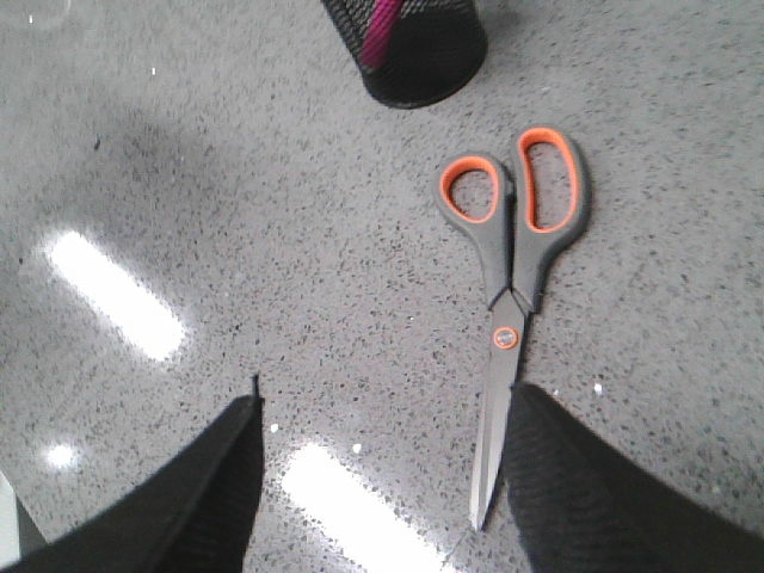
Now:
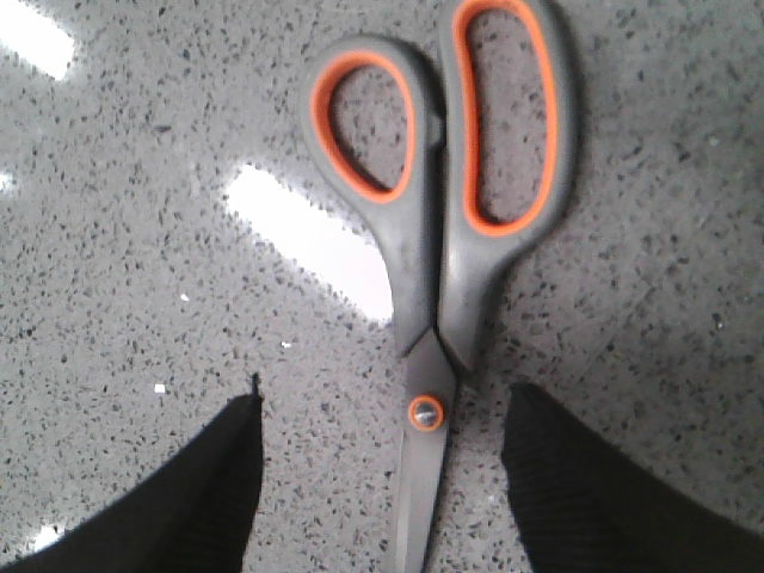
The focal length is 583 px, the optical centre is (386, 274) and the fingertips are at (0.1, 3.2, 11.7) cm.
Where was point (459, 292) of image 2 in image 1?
[525, 263]
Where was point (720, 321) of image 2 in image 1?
[686, 278]
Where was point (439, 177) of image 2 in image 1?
[512, 213]
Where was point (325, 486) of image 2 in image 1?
[432, 408]
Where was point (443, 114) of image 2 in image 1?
[513, 181]
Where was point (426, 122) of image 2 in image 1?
[504, 184]
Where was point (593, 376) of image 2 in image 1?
[613, 317]
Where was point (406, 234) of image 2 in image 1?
[492, 237]
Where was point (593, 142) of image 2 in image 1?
[598, 195]
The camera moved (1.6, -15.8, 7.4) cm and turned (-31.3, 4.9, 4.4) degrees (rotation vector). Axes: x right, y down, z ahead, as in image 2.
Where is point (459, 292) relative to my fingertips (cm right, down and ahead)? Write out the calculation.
Same point in image 1: (525, 263)
Lens distortion: small
Corrected for the turn = (525, 263) rotated by (31.3, -4.9, -4.4) degrees = (478, -103)
Disparity in y = -103 - 292 = -395 px
Pixels from centre = -103 - 274 = -377 px
Depth = (focal length * move down - pixels from centre * move ahead) / disparity = (583 * (-15.8) - (-377) * 7.4) / (-395) = (-9211.4 - (-2789.8)) / (-395) = -6421.6 / (-395) = 16.3 cm
Right of the camera = (x - centre x) * depth / focal length = (459 - 386) * 16.3 / 583 = 2.0 cm
Down from the camera = (y - centre y) * depth / focal length = (292 - 274) * 16.3 / 583 = 0.5 cm
From the fingertips = (right, down, depth) - fingertips = (2.0, 0.5, 16.3) - (0.1, 3.2, 11.7) = (1.9, -2.7, 4.6) cm
Would the fingertips close on that exact spot? no
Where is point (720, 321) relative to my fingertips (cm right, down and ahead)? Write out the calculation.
Same point in image 1: (686, 278)
Lens distortion: small
Corrected for the turn = (686, 278) rotated by (31.3, -4.9, -4.4) degrees = (656, -94)
Disparity in y = -94 - 321 = -415 px
Pixels from centre = -94 - 274 = -368 px
Depth = (focal length * move down - pixels from centre * move ahead) / disparity = (583 * (-15.8) - (-368) * 7.4) / (-415) = (-9211.4 - (-2723.2)) / (-415) = -6488.2 / (-415) = 15.6 cm
Right of the camera = (x - centre x) * depth / focal length = (720 - 386) * 15.6 / 583 = 8.9 cm
Down from the camera = (y - centre y) * depth / focal length = (321 - 274) * 15.6 / 583 = 1.3 cm
From the fingertips = (right, down, depth) - fingertips = (8.9, 1.3, 15.6) - (0.1, 3.2, 11.7) = (8.8, -1.9, 3.9) cm
Would the fingertips close on that exact spot? no
